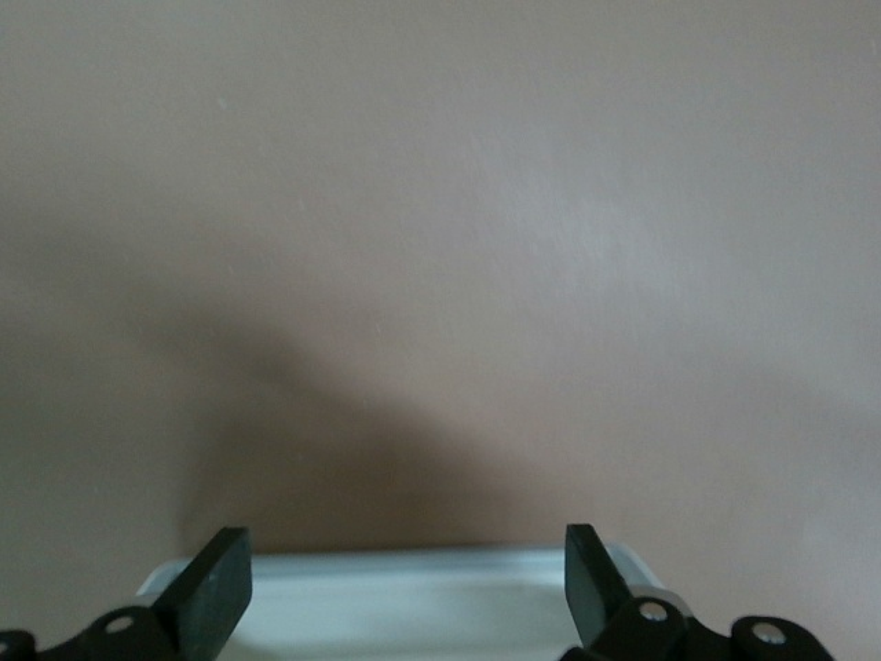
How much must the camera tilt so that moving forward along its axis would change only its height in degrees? 12 degrees
